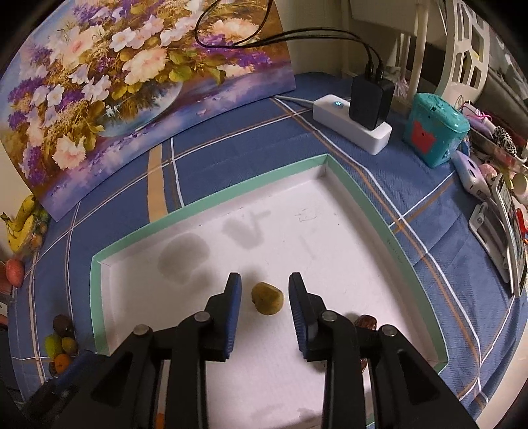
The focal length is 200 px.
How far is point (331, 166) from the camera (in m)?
0.19
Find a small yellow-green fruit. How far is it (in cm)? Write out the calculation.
Position in the image: (267, 298)
Edges: (251, 291), (282, 307)
Span in pixels = √((282 − 251)² + (307 − 291)²) = 35 px
Actual span ≈ 2.6 cm
Distance from the camera = focal length × actual span ÷ span in pixels = 200 × 2.6 ÷ 35 = 14.9 cm
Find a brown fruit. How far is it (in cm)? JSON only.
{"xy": [365, 320], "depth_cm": 12.5}
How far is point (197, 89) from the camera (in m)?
0.26
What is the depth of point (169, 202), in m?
0.22
